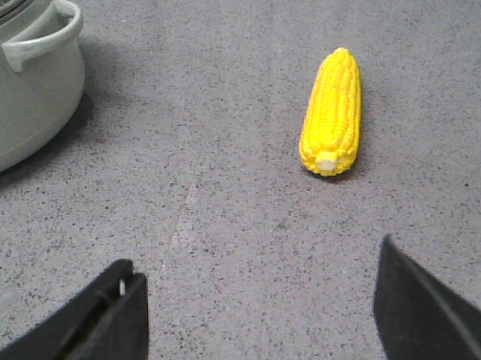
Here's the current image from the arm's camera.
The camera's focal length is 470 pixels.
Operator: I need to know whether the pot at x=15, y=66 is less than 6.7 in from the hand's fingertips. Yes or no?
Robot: No
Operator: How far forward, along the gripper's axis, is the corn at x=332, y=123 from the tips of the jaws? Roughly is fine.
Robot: ~11 in
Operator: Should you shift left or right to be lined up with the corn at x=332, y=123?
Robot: Right
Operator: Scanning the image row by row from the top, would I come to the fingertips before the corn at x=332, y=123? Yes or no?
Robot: No
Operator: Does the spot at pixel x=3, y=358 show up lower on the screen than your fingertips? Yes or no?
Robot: Yes
